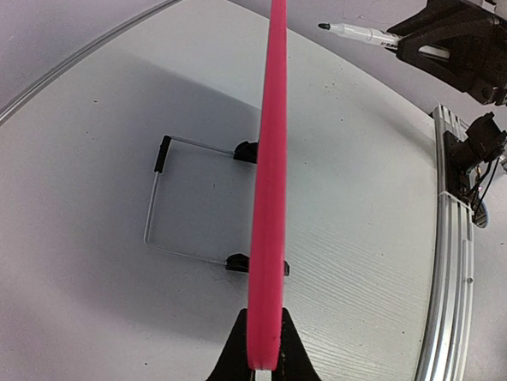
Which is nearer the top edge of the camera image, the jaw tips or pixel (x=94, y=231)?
pixel (x=94, y=231)
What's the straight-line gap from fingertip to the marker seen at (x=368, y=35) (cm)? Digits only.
16.2
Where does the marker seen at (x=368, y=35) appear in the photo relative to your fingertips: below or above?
above
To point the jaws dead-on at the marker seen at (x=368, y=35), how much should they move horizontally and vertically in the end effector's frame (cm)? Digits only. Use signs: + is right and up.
[6.2, 9.3]
